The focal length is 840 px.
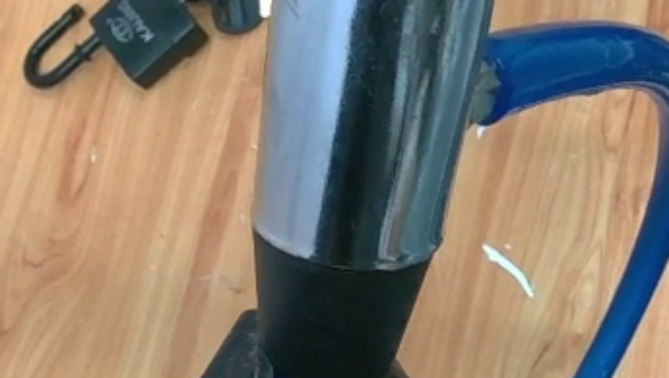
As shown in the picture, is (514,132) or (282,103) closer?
(282,103)

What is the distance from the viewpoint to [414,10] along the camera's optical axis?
8.5 cm

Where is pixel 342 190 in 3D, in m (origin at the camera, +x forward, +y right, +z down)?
(0.094, 0.001, 0.000)

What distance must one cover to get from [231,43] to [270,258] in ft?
1.279

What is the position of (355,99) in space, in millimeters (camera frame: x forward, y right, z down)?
(89, 2, -9)

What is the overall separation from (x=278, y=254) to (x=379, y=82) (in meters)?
0.025

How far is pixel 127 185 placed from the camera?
46.8 centimetres

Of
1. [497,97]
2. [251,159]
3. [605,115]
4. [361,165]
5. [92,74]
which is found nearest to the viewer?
[361,165]

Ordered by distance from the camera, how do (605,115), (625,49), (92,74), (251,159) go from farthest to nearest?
(92,74) > (251,159) > (605,115) > (625,49)

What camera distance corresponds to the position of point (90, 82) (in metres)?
0.496

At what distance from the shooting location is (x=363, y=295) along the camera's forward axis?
0.100 meters

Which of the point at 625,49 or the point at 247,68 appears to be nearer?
the point at 625,49

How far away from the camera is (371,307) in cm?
10.2

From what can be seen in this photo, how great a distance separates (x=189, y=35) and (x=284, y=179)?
383 mm

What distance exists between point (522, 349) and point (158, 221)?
0.204 meters

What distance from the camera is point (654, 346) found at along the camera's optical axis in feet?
1.215

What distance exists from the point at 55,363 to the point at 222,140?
0.151 meters

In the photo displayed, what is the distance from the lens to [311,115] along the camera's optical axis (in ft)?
0.300

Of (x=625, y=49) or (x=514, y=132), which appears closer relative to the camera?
(x=625, y=49)

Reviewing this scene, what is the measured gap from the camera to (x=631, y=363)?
1.217 ft

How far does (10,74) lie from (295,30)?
47.0 cm

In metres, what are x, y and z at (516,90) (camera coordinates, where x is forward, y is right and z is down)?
(0.124, 0.027, -0.014)

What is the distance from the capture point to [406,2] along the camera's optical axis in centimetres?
8.4
